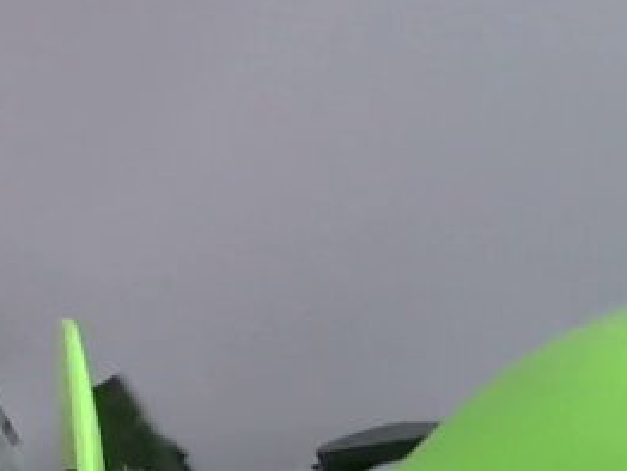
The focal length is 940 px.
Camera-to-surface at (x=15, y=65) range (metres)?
0.723 m
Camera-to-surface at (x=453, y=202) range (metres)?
0.767 m
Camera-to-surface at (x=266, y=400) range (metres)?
0.839 m
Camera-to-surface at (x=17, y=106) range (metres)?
0.735 m
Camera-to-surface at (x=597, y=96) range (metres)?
0.737 m
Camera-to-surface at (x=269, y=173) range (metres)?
0.757 m
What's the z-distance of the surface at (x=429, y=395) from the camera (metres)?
0.836 m
